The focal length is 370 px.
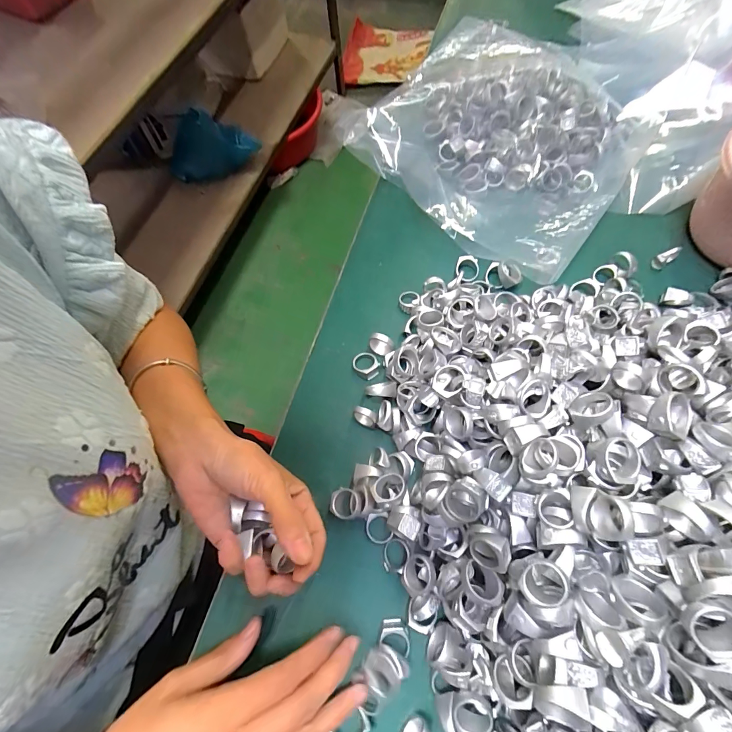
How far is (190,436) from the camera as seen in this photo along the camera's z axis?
263 millimetres

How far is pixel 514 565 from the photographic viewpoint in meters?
0.230

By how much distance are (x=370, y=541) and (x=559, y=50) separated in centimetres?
66.1

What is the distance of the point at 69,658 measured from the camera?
0.674ft

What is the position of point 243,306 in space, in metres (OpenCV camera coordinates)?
(-0.411, -0.197, 1.240)

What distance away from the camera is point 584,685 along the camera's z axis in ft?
0.619

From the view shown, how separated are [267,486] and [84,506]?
0.314ft

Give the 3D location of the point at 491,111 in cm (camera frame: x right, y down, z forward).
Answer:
(13.8, -27.9, 40.7)

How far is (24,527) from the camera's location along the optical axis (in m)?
0.176

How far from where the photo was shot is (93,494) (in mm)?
204

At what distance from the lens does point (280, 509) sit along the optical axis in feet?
0.725

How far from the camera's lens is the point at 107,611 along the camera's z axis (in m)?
0.237

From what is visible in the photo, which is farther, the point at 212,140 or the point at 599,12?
the point at 212,140

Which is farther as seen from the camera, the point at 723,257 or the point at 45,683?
the point at 723,257

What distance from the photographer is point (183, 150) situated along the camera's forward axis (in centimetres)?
119.9

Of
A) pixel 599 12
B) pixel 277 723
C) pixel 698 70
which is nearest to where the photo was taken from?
pixel 277 723

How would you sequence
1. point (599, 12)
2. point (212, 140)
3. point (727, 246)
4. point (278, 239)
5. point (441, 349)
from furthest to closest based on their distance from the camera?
point (278, 239) → point (212, 140) → point (599, 12) → point (727, 246) → point (441, 349)

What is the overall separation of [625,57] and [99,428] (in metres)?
0.685

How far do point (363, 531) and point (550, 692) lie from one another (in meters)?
0.144

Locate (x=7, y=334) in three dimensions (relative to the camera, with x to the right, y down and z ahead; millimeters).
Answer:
(-175, -15, 181)

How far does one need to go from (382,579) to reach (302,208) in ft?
4.679

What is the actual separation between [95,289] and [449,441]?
263 millimetres

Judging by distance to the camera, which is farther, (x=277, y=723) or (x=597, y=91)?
(x=597, y=91)
